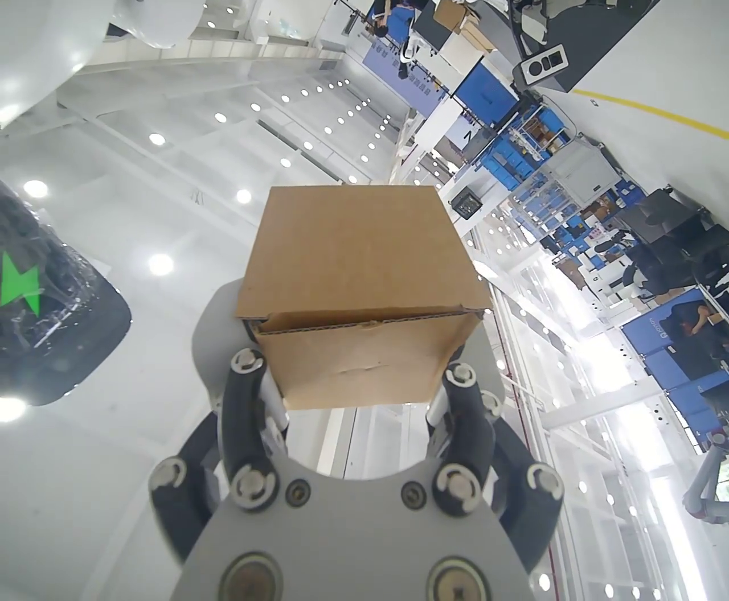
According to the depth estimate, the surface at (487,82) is 18.7 feet from the camera.
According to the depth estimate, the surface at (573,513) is 18.7 feet from the camera.
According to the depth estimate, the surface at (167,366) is 14.1 feet from the camera.
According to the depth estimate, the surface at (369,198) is 0.4 feet from the camera.
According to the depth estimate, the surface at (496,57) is 15.3 feet from the camera.
